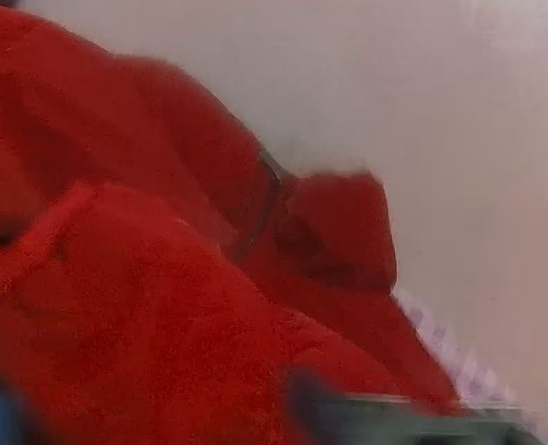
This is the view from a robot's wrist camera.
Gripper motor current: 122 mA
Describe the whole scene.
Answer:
A large piece of bright red fabric, possibly a garment, fills the left and lower part of the view. Behind it is a plain, pale surface, and a bit of white and light purple patterned material shows at the lower right. Blurry dark and greyish-green shapes sit along the bottom edge, and the whole picture is soft and out of focus.
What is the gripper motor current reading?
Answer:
The gripper motor current is 122 mA.
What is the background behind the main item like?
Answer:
A plain, pale surface
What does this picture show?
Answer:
It shows a blurry close view of rumpled red fabric in front of a pale, plain background.
Which is the closer of the two, the point at (335, 268) or the pale wall at (306, 15)?
Answer:
the point at (335, 268)
